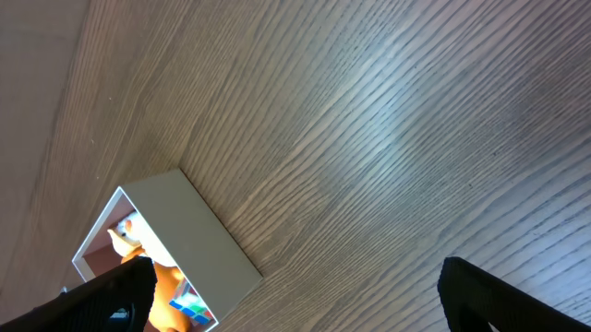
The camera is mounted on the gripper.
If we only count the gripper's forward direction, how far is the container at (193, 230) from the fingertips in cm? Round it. ~23 cm
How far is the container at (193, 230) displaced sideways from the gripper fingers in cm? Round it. 12 cm left
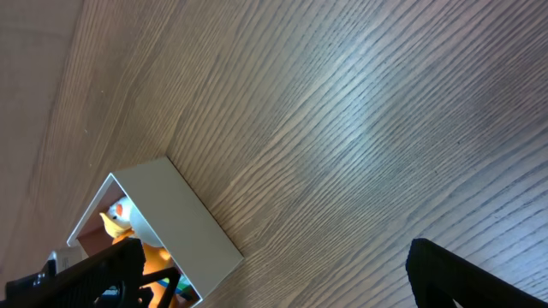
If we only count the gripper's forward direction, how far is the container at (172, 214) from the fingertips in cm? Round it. ~22 cm
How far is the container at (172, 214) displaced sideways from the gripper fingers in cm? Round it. 13 cm left
